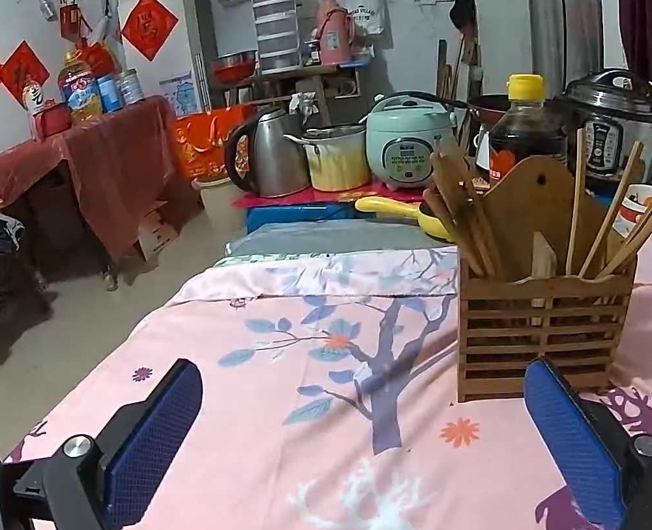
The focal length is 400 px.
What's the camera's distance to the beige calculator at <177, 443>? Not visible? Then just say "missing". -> missing
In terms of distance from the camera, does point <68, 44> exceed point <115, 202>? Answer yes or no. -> Yes
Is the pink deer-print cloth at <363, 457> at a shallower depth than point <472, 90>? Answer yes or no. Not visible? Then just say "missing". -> Yes
